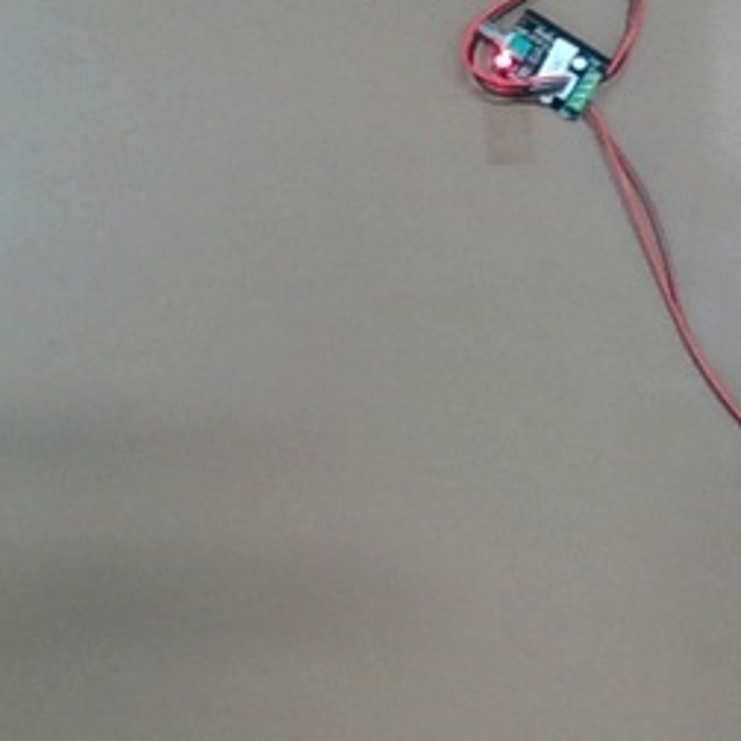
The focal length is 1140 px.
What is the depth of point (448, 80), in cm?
56.3
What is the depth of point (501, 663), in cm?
59.8
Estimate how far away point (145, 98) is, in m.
0.56
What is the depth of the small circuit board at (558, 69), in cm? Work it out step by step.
Real size ~ 5.1 cm
Edges: (504, 36), (594, 91)
Apparent size = sqrt((594 - 504)**2 + (91 - 36)**2) = 105 px
Distance = focal length * real size / apparent size = 1140 * 5.1 / 105 = 55.4 cm
